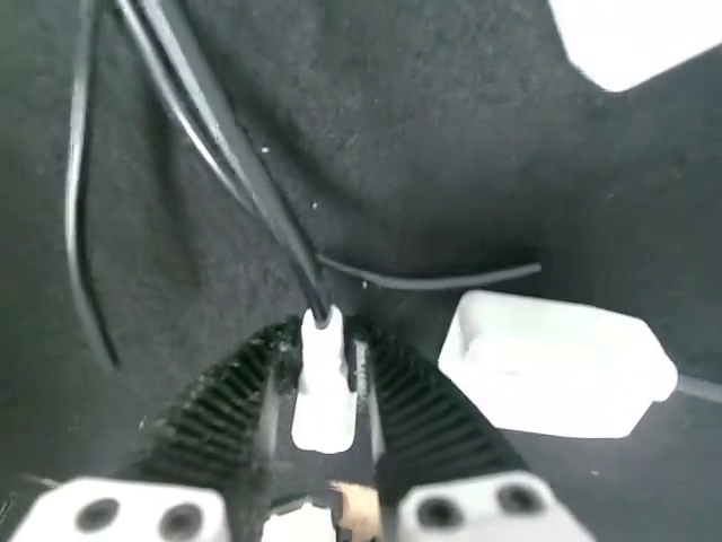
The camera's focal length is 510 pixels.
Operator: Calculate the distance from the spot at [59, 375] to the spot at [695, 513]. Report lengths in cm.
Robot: 22 cm
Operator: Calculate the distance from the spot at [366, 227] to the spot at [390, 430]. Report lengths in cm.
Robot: 5 cm
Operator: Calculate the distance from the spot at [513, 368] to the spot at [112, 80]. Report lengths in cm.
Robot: 11 cm
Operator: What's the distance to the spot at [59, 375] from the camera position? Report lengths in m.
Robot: 0.15 m
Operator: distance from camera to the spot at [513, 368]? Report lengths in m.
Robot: 0.12 m
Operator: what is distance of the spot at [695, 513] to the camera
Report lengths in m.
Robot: 0.18 m
